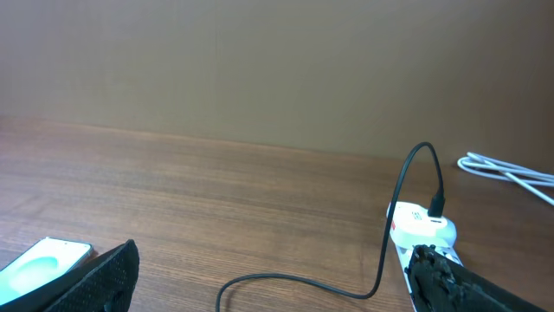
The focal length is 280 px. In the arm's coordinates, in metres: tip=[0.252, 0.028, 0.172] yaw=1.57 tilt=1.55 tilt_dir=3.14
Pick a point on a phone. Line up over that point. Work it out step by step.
Phone: at (54, 255)
Spot straight below the gripper: below the image
Offset right in the image ≈ -0.238 m
Offset up in the image ≈ 0.164 m
Image right, in the arm's axes = (cos(yaw), sin(yaw)) = (cos(1.57), sin(1.57)) = (0.001, 1.000)
Image up, in the arm's axes = (-sin(yaw), cos(yaw)) = (-1.000, 0.001)
Move = offset right · image right + offset up · image up = -0.238 · (0.001, 1.000) + 0.164 · (-1.000, 0.001) = (-0.164, -0.238) m
New position = tip + move = (0.252, 0.028) + (-0.164, -0.238) = (0.088, -0.210) m
Distance to move = √((-0.164)² + (-0.238)²) = 0.289 m
Lined up to begin with (within 0.02 m)? 0.289 ≥ 0.02, so no
